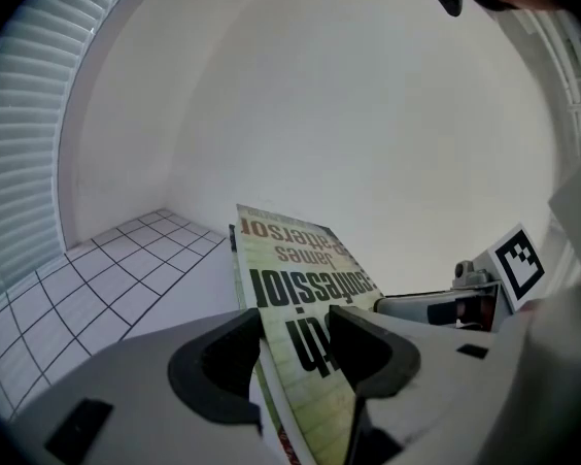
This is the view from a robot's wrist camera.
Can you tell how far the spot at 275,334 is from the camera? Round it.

8 cm

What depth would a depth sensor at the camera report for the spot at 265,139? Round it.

34 cm

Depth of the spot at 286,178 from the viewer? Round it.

38 cm

